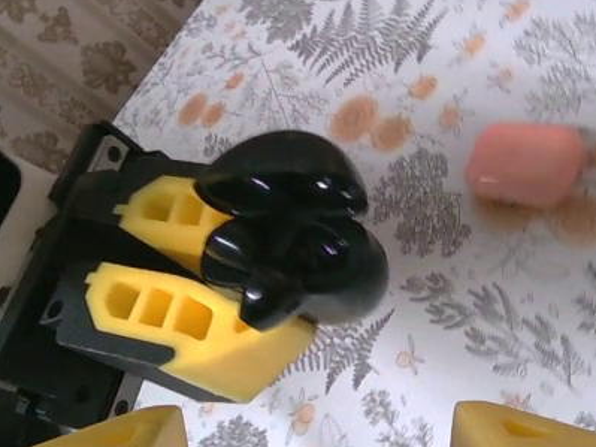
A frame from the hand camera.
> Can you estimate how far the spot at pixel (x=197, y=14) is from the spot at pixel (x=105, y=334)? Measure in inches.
23.5 inches
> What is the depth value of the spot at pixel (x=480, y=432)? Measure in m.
0.079 metres
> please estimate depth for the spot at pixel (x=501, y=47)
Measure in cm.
37.2 centimetres
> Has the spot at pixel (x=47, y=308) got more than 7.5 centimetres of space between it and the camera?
yes
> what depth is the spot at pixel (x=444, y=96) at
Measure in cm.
38.2 centimetres
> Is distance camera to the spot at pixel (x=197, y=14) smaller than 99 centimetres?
yes
